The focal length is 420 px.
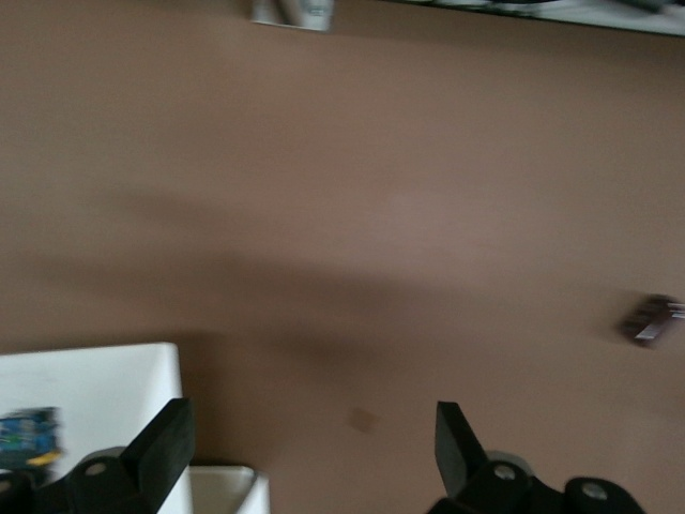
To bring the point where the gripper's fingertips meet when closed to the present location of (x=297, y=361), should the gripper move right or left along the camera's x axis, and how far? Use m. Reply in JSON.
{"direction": "left", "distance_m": 0.044}

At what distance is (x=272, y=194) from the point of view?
1.522ft

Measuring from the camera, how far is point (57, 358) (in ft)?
1.160

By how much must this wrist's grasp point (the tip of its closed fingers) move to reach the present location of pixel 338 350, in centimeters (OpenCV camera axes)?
(0.4, 4.3, 29.7)

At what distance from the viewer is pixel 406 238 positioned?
1.473ft

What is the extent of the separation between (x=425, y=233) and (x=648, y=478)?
1.126 feet

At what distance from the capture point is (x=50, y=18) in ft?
1.602

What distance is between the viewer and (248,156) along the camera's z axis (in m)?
0.466

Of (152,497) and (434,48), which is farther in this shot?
(434,48)

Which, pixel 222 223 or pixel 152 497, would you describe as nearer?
pixel 152 497

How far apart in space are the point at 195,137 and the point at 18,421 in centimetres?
32.3

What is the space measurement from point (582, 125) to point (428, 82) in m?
0.166

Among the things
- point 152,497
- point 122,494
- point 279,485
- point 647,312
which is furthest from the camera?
point 279,485

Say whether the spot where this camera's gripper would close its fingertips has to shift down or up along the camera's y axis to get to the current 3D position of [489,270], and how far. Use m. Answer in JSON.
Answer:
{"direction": "up", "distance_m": 0.047}

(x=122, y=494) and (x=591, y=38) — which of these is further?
(x=591, y=38)

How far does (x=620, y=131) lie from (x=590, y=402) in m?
0.283

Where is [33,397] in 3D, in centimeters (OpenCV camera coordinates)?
(-27.2, 12.1, 35.8)

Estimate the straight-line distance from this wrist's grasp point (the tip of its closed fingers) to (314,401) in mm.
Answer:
320

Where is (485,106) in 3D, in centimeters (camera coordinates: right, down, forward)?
(14.8, -16.1, 43.6)

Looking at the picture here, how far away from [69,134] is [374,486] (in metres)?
0.543

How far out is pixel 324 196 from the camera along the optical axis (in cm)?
45.8

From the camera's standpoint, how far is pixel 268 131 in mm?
462

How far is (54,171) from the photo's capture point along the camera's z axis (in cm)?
49.3

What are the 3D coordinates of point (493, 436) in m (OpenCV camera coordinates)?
(0.161, 0.192, 0.444)

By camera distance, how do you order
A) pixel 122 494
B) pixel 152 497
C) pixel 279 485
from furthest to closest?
pixel 279 485 > pixel 152 497 > pixel 122 494

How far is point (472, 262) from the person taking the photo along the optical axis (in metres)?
0.442

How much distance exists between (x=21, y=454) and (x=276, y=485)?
0.251 meters
